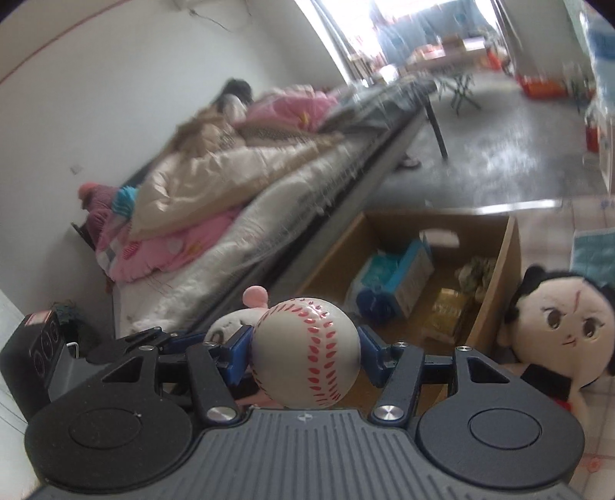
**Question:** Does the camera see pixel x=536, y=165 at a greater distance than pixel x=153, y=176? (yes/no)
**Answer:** Yes.

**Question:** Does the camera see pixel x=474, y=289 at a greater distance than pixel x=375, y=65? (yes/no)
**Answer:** No.

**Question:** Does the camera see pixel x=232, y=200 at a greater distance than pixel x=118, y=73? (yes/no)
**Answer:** No.

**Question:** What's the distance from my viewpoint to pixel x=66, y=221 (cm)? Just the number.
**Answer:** 167.5

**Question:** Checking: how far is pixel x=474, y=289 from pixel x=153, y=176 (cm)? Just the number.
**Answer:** 93.7

